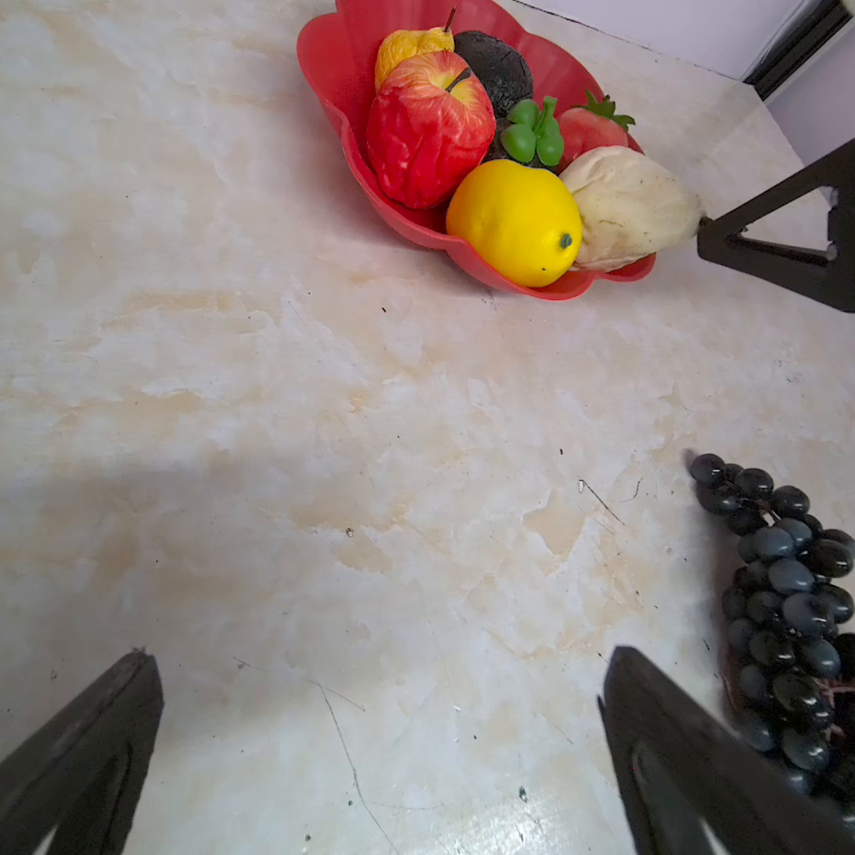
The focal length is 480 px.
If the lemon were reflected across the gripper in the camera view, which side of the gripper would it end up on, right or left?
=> left
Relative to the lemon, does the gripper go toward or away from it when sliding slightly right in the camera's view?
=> toward
